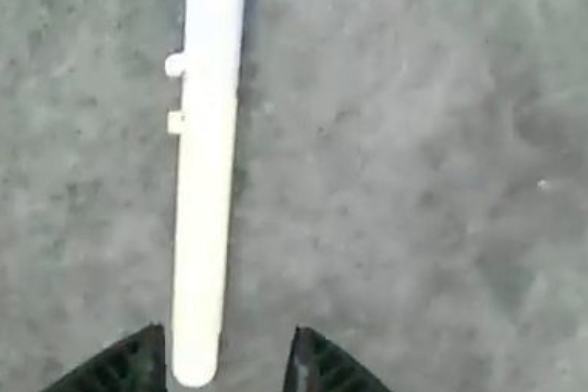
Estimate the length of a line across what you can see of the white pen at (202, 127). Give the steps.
Physical size: about 1.6 cm
Edges: (167, 125), (235, 130)
Apparent size = sqrt((235 - 167)^2 + (130 - 125)^2) = 68 px
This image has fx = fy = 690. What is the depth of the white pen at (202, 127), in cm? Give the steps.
Depth = focal length * physical size / apparent size = 690 * 1.6 / 68 = 16.2 cm
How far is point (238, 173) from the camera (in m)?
0.167
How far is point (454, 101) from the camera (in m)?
0.167
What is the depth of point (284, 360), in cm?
18.3
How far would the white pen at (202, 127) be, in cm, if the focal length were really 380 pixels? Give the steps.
Depth = focal length * physical size / apparent size = 380 * 1.6 / 68 = 8.9 cm
